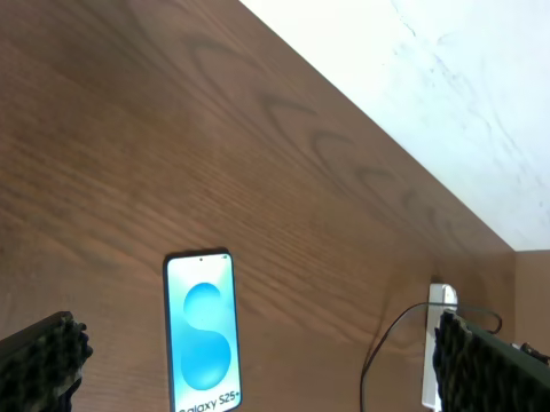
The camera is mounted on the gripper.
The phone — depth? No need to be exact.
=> 36 centimeters.
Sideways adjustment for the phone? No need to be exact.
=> Left by 6 centimeters.
